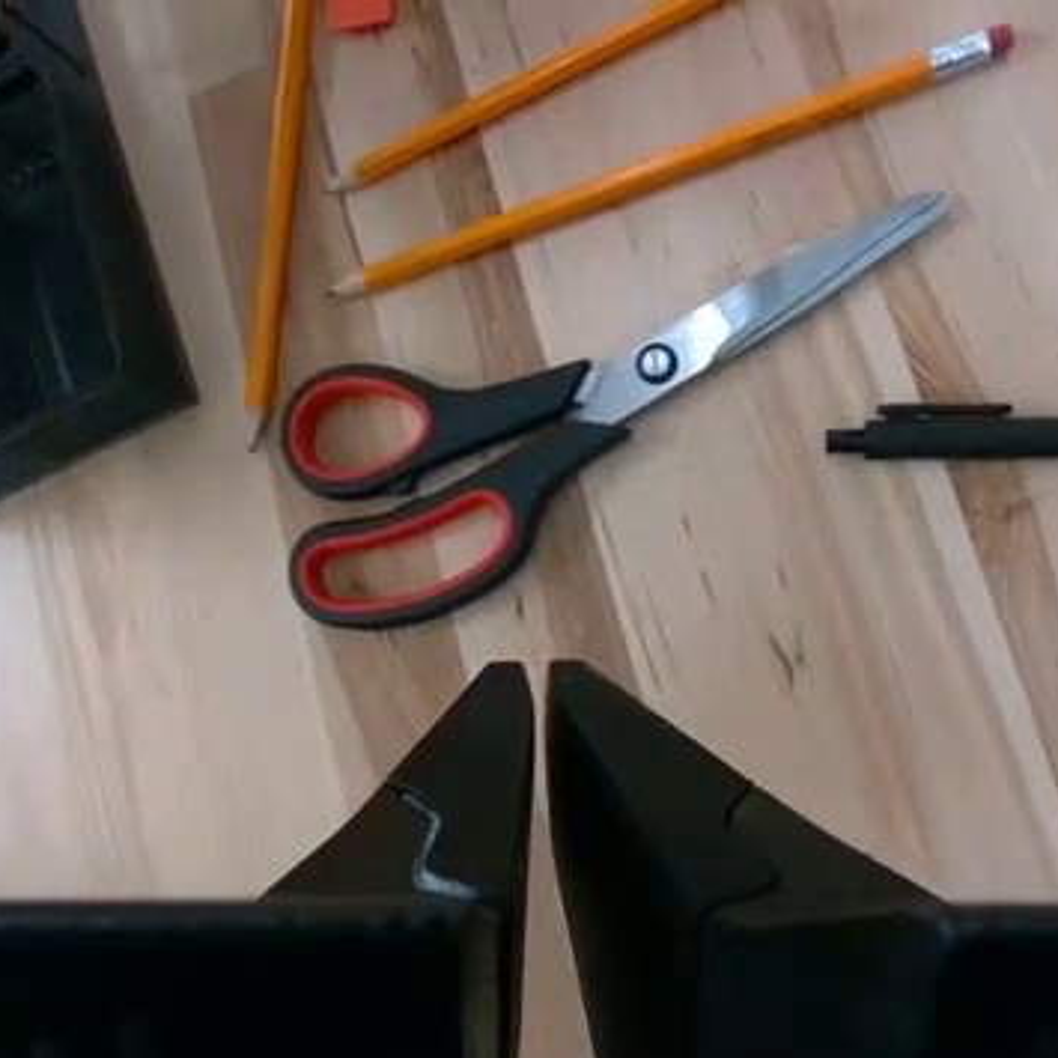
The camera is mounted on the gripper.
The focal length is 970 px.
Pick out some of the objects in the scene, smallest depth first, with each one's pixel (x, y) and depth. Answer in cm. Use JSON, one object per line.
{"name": "scissors", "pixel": [582, 409], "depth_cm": 25.7}
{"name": "orange pencil", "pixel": [445, 123], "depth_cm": 27.3}
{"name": "orange pencil", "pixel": [293, 75], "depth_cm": 28.9}

